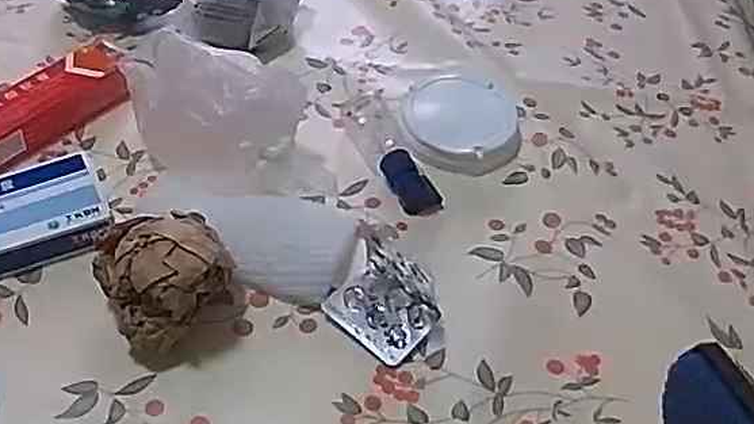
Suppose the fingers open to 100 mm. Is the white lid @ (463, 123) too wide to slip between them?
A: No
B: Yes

A

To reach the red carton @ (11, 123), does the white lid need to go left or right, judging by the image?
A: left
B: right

A

